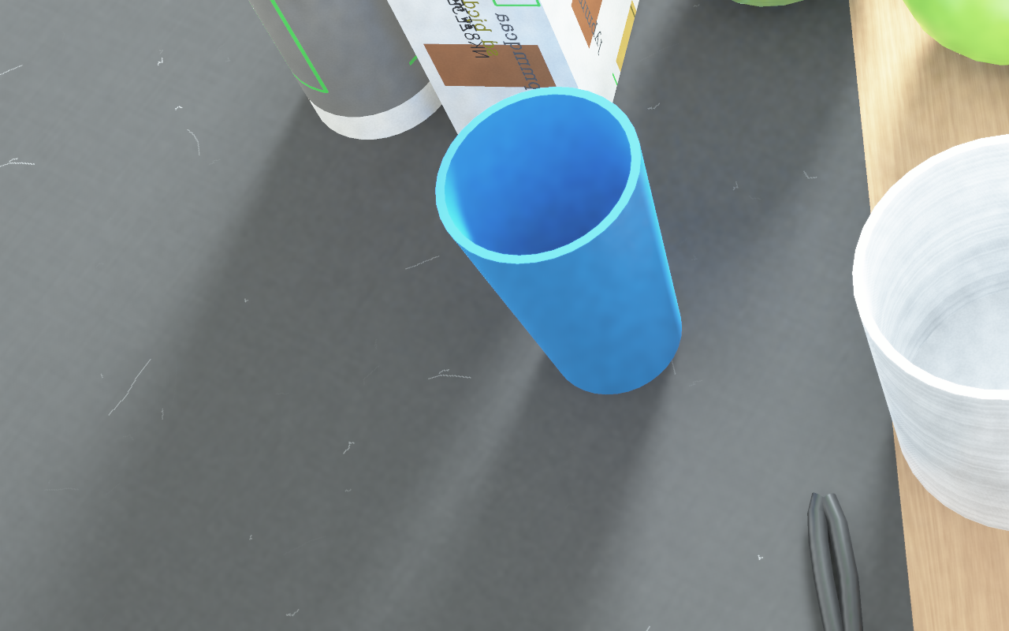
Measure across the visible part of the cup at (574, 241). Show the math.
True span ≈ 6.1 cm
Edges: (475, 265), (657, 222)
Apparent span = √((657 - 475)² + (265 - 222)²) = 187 px
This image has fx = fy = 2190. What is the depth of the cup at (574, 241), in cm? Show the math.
Distance = focal length · true span / apparent span = 2190 · 6.1 / 187 = 71.4 cm
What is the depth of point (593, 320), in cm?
70.9
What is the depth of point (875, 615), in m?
0.688
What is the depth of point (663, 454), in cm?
74.0
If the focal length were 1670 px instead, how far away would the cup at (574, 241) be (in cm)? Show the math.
Distance = focal length · true span / apparent span = 1670 · 6.1 / 187 = 54.5 cm
